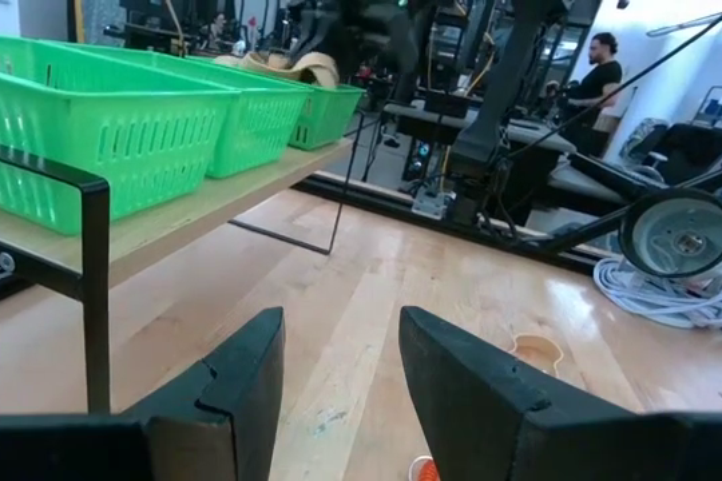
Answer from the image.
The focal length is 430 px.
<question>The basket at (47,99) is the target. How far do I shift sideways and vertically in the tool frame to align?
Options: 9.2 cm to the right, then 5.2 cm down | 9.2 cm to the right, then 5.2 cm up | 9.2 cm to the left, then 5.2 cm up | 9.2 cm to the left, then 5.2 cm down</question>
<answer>9.2 cm to the left, then 5.2 cm up</answer>
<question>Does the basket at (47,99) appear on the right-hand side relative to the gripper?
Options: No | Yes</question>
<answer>No</answer>
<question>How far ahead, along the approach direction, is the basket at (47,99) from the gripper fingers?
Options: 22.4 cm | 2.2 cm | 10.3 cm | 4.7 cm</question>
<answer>4.7 cm</answer>
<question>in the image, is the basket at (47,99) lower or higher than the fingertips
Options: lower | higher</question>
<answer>higher</answer>
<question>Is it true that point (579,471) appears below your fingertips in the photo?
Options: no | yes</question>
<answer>yes</answer>
